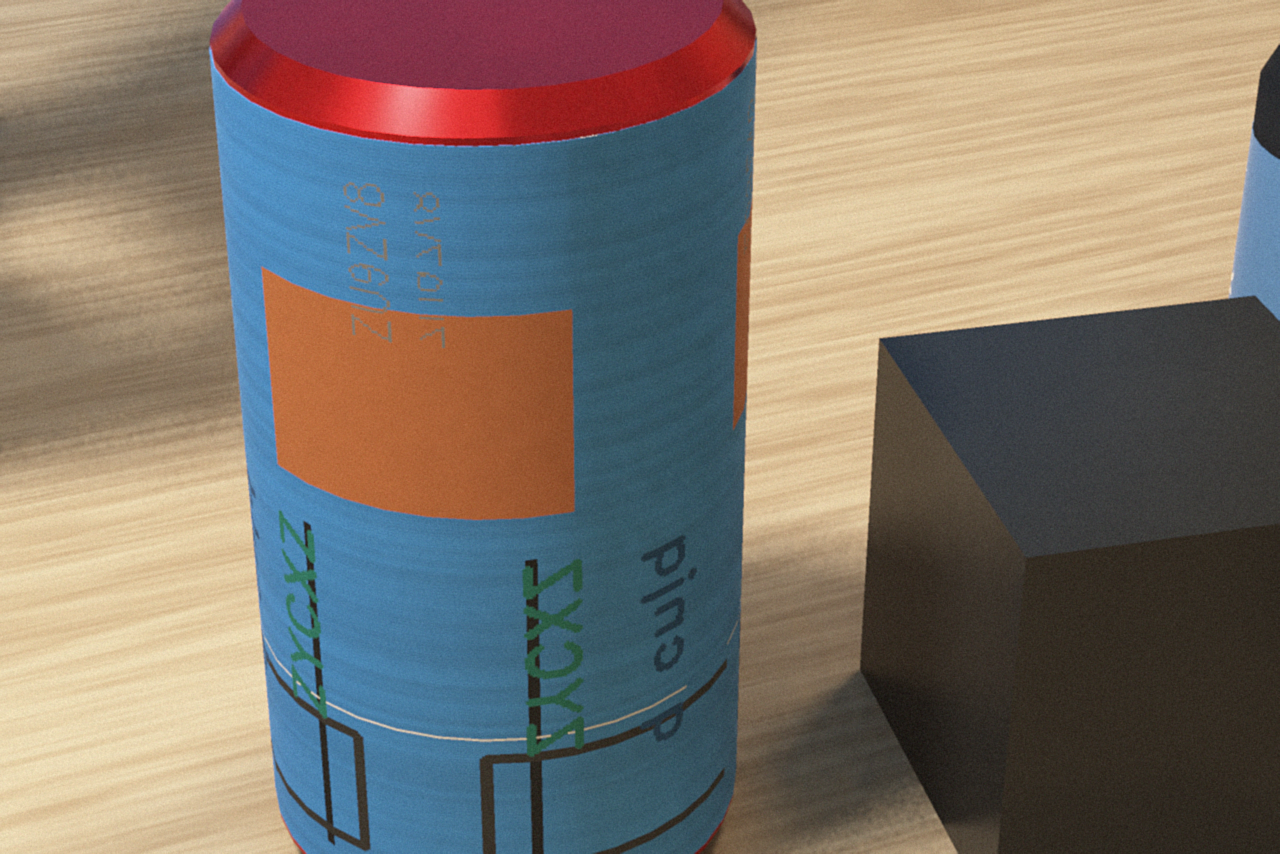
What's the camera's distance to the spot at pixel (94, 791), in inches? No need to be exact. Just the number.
14

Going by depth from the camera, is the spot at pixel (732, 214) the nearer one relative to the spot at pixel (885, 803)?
yes

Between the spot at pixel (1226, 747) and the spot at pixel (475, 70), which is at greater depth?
spot at pixel (1226, 747)

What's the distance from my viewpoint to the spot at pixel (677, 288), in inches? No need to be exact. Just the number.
12

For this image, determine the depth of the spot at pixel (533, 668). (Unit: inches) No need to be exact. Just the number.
12

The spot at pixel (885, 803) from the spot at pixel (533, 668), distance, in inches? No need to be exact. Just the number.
3

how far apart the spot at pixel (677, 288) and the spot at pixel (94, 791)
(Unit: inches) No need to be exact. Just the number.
5

